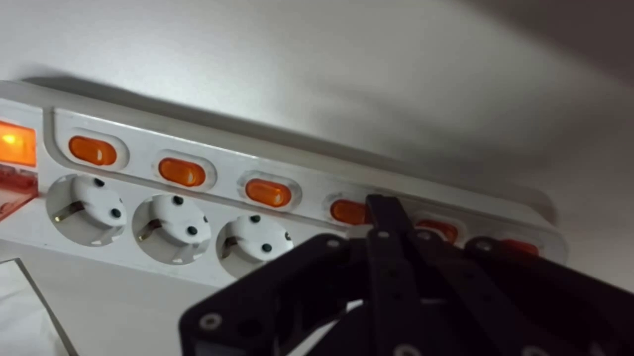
Where along the depth axis is the surface at (611,265), counting from the camera? (in cm) Round it.

23cm

Which is closer to the camera if you compare the surface at (2,32) and the surface at (136,326)?

the surface at (2,32)

Please tell me the depth of the surface at (567,193) as seen from the camera. (in cm) Round it.

21cm

